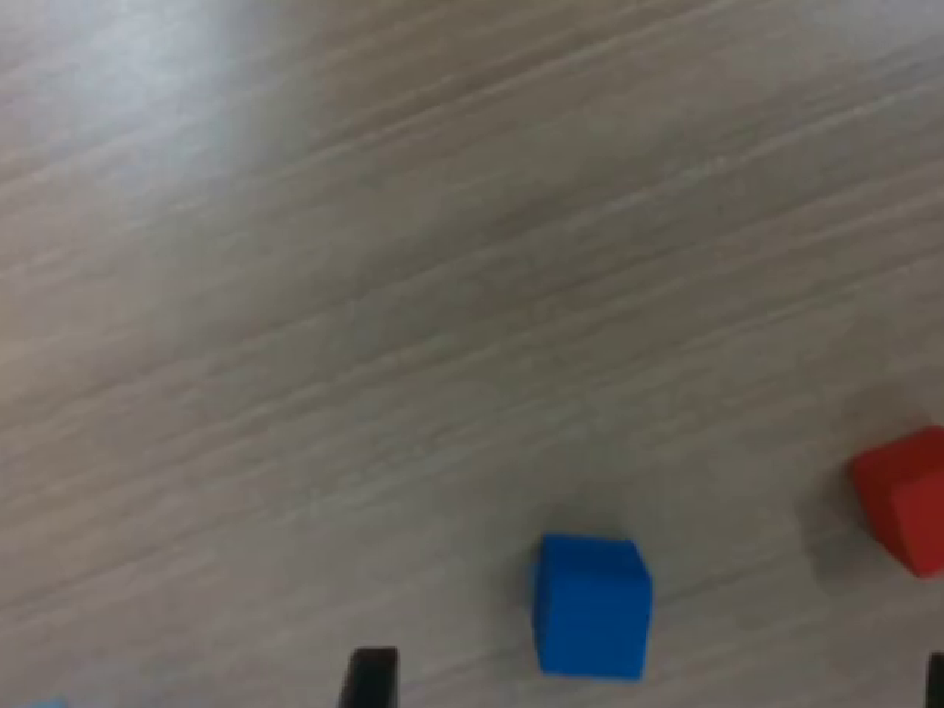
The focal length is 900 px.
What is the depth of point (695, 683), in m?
0.25
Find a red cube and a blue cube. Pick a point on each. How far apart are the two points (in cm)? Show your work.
Red cube: pixel (900, 478), depth ≈ 22.0 cm
Blue cube: pixel (595, 583), depth ≈ 21.9 cm
Difference in the image plane ≈ 7.8 cm
Depth difference = 22.0 - 21.9 = 0.1 cm
Distance = sqrt(difference in the image plane^2 + depth difference^2) = sqrt(7.8^2 + 0.1^2) = 7.8 cm
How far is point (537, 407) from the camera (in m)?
0.24
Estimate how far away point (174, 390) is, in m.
0.23
